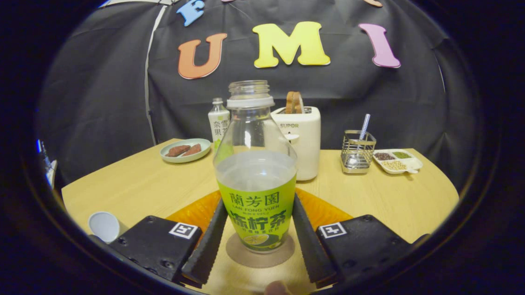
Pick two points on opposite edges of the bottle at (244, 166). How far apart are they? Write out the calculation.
Actual size ≈ 6.2 cm
Edges: (214, 166), (296, 166)
Apparent size = 296 − 214 = 82 px
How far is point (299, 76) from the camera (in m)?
0.541
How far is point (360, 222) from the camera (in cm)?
6.2
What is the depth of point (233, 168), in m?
0.101
